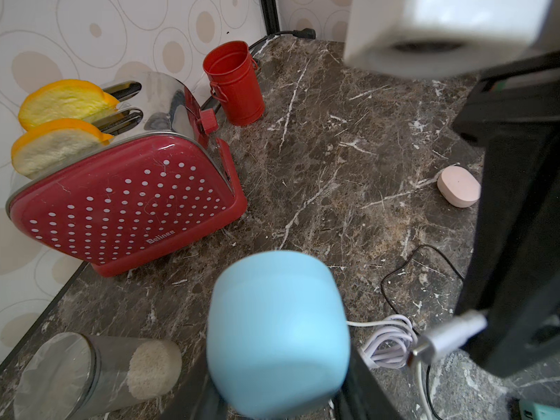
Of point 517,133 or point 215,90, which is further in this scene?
point 215,90

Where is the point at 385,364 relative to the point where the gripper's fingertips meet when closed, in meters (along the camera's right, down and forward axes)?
(0.124, 0.120, 0.182)

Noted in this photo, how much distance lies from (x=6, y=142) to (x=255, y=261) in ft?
1.621

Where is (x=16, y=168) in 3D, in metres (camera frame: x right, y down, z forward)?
(-0.287, -0.043, 0.252)

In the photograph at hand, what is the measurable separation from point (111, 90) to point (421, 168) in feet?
1.570

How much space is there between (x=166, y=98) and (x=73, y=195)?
0.154 metres

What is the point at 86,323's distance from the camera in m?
0.382

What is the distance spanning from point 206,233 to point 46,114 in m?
0.241

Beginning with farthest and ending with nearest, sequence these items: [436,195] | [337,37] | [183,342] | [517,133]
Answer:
[337,37] > [436,195] > [183,342] > [517,133]

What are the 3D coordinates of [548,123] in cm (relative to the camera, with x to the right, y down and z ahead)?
(8.6, -2.6, 7.6)

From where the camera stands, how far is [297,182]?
42.8 centimetres

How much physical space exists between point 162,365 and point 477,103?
37.3 cm

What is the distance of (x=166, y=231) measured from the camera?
0.361 metres

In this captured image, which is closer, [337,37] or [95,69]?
[95,69]

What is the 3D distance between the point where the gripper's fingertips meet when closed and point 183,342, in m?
0.311

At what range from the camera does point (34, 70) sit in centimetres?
34.3

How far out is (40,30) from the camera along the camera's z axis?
335 millimetres

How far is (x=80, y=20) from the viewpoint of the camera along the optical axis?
369 mm

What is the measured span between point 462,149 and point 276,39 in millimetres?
536

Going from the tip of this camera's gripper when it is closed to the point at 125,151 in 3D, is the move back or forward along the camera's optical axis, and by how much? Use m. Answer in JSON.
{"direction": "forward", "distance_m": 0.162}

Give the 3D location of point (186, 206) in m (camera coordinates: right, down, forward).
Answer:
(-0.136, -0.004, 0.338)

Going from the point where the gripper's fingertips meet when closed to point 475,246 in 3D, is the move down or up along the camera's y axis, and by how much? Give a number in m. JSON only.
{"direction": "up", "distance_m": 0.037}

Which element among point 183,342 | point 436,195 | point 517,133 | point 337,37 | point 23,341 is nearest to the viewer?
point 517,133

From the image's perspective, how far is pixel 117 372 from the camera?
22.6 cm

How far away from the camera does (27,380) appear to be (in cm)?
20.0

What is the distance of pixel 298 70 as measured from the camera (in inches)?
22.50

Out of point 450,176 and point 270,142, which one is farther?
point 270,142
